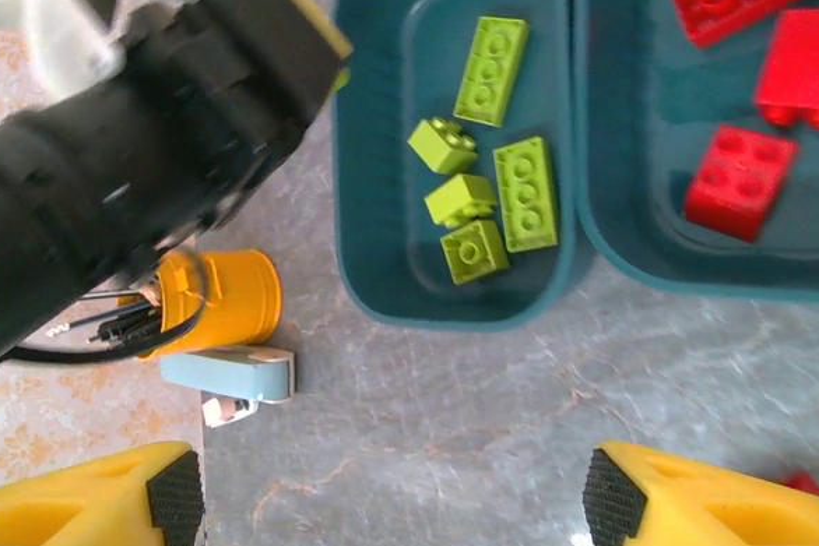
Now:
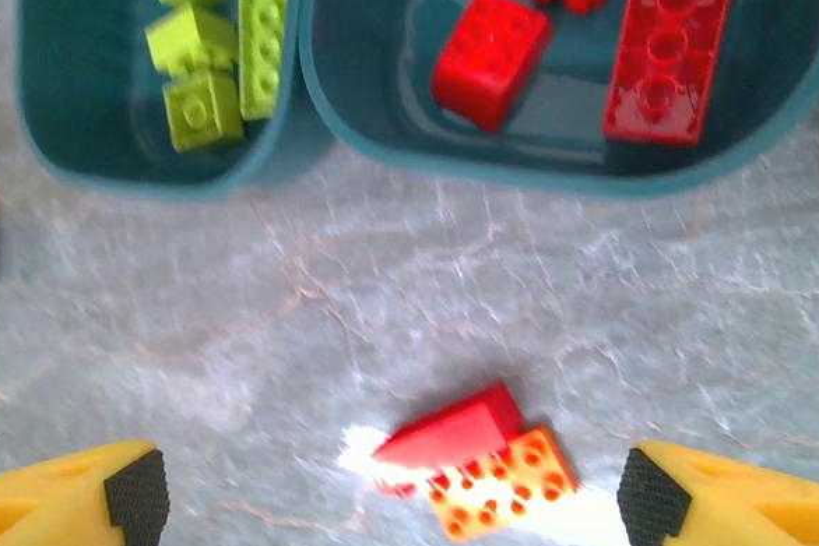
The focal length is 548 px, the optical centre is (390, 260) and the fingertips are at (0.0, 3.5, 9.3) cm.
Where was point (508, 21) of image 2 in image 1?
[757, 154]
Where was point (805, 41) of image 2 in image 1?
out of view
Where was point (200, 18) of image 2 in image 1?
[467, 180]
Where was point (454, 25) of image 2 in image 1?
[701, 160]
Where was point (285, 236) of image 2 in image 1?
[556, 346]
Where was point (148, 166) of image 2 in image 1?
[430, 297]
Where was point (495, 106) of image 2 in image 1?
[752, 223]
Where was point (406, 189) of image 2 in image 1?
[668, 298]
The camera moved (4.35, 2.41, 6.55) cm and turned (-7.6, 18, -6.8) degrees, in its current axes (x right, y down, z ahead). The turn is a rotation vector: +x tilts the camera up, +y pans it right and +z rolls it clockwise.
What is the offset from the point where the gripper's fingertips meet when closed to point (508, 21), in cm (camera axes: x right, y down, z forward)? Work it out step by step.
In image 1: (757, 154)
Lens distortion: small
Without the rotation = (757, 154) rotated by (7.6, -18, 6.8) degrees = (564, 127)
Shift in y = 127 - 21 = 106 px
Pixels from centre = 127 - 260 = -133 px
Depth = (focal length · move down - pixels from centre · move ahead) / shift = (548 · 2.41 - (-133) · 6.55) / 106 = (1320.68 - (-871.15)) / 106 = 2191.83 / 106 = 20.7 cm
Right of the camera = (x - centre x) · depth / focal length = (508 - 390) · 20.7 / 548 = 4.5 cm
Down from the camera = (y - centre y) · depth / focal length = (21 - 260) · 20.7 / 548 = -9.0 cm
From the fingertips = (right, down, depth) - fingertips = (4.5, -9.0, 20.7) - (0.0, 3.5, 9.3) = (4.5, -12.5, 11.4) cm
If I closed now, would that point be between the fingertips? no
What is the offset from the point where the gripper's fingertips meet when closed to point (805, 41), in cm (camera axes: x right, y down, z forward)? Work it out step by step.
In image 1: out of view, so can't triangulate
Depth ≈ 14.7 cm
Right of the camera ≈ 11.3 cm
Down from the camera ≈ -6.0 cm
From the fingertips = (right, down, depth) - fingertips = (11.3, -6.0, 14.7) - (0.0, 3.5, 9.3) = (11.3, -9.5, 5.4) cm
If I closed now, would that point be between the fingertips? no
